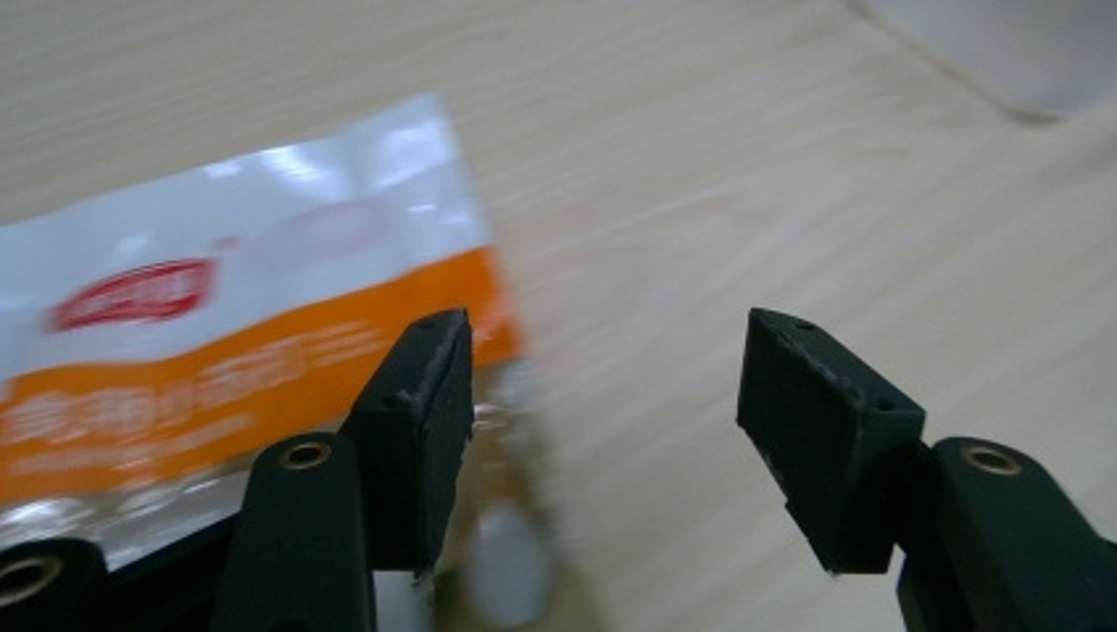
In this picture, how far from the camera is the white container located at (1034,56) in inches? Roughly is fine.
Around 11 in.

